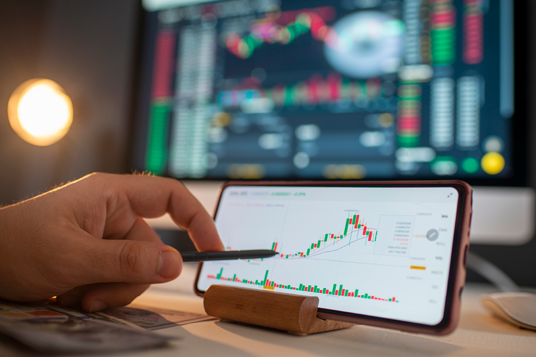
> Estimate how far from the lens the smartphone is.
Seen from the camera, the smartphone lies at a depth of 29.1 cm.
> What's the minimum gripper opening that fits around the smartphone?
The estimated width of the smartphone is 8.4 cm.
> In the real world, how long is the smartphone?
The span of the smartphone along its longest direction is 15.2 cm.
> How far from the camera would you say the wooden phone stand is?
Seen from the camera, the wooden phone stand lies at a depth of 27.6 cm.
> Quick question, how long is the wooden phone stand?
The longest side of the wooden phone stand is approximately 9.0 cm.
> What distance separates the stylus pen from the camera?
The stylus pen lies at roughly 31.0 cm from the camera.
